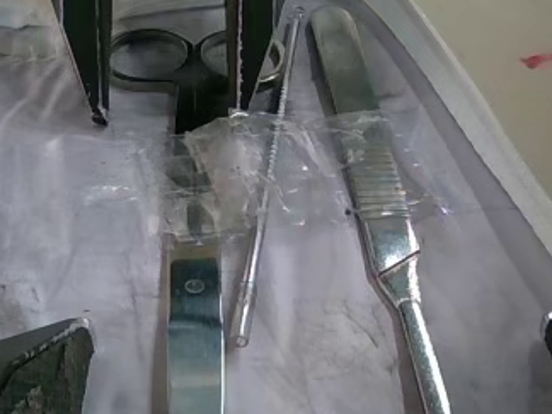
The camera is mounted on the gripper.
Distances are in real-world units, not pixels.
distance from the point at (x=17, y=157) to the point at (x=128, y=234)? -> 0.030 meters
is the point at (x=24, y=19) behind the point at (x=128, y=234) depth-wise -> yes
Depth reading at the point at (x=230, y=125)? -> 0.136 meters
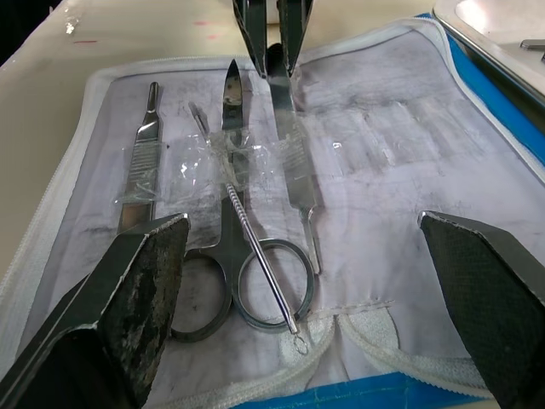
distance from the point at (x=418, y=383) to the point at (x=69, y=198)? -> 0.127 meters
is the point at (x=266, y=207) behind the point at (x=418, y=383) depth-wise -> yes
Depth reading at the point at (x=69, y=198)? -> 0.122 meters
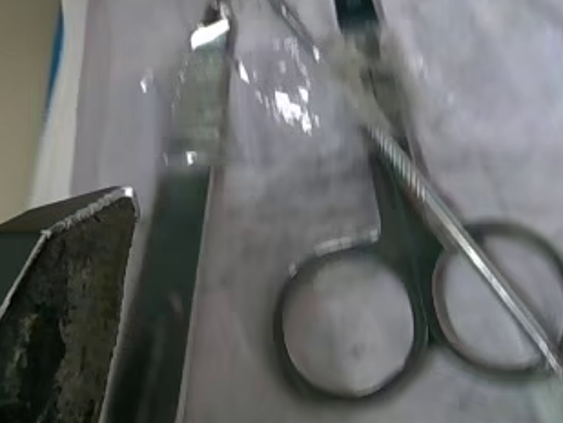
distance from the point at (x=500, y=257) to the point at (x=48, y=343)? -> 0.068 meters
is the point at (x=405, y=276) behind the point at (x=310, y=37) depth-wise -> no
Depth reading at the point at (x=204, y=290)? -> 0.114 meters
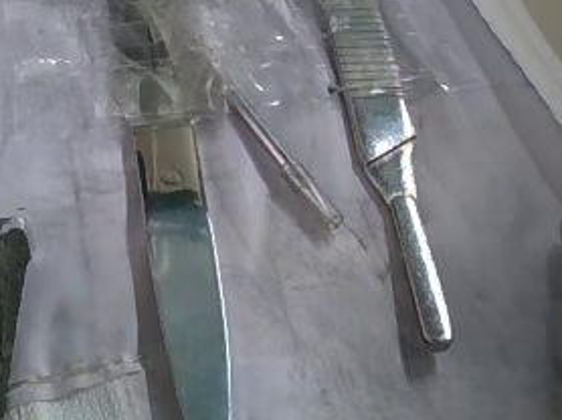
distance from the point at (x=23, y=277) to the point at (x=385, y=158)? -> 0.051 meters
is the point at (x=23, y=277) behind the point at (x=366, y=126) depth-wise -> no
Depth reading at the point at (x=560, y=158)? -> 0.116 meters
